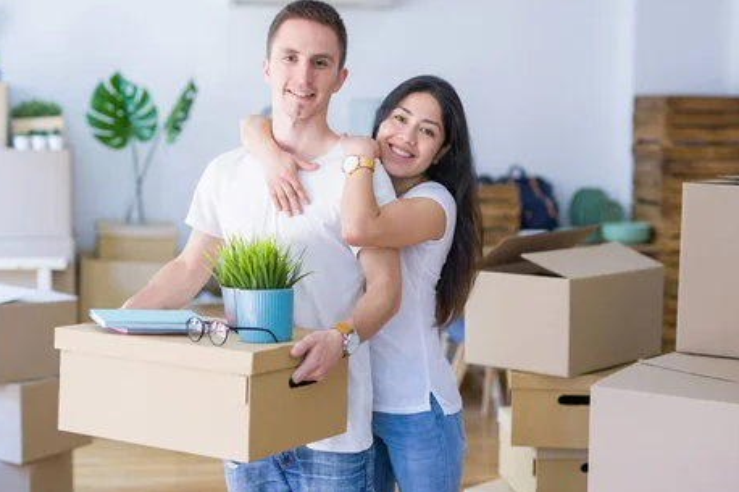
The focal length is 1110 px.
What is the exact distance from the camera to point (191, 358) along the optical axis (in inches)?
61.8

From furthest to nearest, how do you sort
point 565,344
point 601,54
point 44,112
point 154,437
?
point 601,54 → point 44,112 → point 565,344 → point 154,437

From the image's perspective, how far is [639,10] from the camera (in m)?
6.18

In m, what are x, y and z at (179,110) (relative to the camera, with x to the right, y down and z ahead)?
(-0.95, -0.68, 5.53)

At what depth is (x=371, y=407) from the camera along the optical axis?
1.95m

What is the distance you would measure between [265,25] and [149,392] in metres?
4.51

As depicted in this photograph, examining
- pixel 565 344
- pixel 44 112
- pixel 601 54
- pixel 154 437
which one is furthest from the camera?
pixel 601 54

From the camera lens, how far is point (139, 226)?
5.51 m

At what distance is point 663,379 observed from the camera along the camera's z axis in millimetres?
1623

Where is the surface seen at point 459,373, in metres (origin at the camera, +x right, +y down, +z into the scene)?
(0.43, 0.62, 5.36)

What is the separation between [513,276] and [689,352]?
852 millimetres

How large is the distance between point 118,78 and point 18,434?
240 cm

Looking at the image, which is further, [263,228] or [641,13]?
[641,13]

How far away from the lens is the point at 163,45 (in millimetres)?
5867

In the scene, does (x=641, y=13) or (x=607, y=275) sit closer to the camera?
(x=607, y=275)

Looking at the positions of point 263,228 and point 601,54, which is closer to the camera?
point 263,228

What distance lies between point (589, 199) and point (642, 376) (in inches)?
181

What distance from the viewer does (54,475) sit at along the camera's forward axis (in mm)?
3651

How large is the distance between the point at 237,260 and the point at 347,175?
0.26 meters

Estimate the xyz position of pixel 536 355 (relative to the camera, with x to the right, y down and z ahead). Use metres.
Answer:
(0.39, 0.26, 2.61)

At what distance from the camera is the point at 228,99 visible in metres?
5.94

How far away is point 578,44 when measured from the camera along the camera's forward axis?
20.7 ft

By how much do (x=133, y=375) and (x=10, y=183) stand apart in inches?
145
